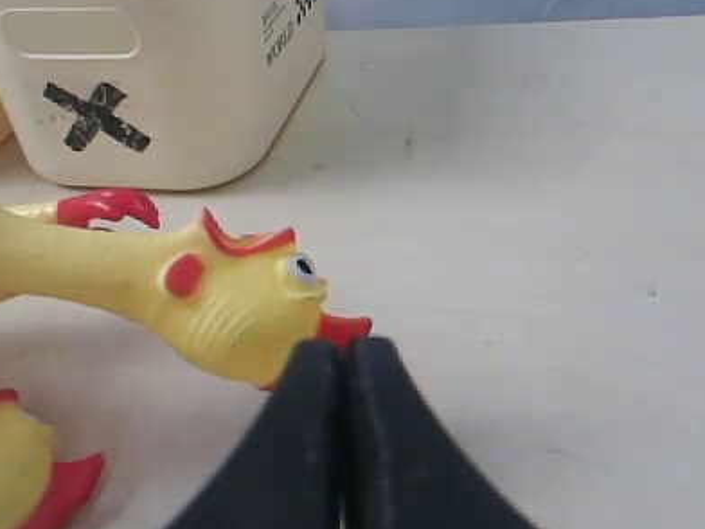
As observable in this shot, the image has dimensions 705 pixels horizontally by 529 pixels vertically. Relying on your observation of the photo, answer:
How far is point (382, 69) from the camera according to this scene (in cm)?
63.4

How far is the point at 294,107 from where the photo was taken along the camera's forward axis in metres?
0.600

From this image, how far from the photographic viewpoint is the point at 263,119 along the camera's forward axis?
1.755ft

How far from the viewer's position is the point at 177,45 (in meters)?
0.458

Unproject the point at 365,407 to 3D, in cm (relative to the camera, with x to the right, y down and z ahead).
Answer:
(0.1, 1.5, 9.8)

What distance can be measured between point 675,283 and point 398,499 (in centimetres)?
36.5

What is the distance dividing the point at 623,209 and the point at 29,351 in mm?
305

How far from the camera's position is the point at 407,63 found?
0.635 m

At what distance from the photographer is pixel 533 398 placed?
37.1 centimetres

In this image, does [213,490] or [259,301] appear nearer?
[213,490]

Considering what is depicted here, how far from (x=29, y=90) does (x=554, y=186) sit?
299 millimetres

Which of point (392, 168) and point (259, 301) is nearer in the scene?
point (259, 301)

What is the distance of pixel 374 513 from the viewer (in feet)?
0.265

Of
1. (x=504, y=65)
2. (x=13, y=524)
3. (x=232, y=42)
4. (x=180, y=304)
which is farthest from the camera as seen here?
(x=504, y=65)

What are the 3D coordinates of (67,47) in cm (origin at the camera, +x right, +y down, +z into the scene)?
(-15.7, -11.9, 47.9)

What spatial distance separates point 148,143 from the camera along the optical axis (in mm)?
502

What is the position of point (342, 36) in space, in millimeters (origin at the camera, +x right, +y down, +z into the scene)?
(-8, -180, 687)

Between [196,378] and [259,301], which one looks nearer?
[259,301]

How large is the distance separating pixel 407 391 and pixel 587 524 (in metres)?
0.246

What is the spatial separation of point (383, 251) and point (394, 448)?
1.217ft

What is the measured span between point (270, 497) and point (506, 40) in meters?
0.610

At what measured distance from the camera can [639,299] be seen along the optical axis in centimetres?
41.0

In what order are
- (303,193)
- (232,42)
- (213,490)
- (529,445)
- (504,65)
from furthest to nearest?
(504,65)
(303,193)
(232,42)
(529,445)
(213,490)
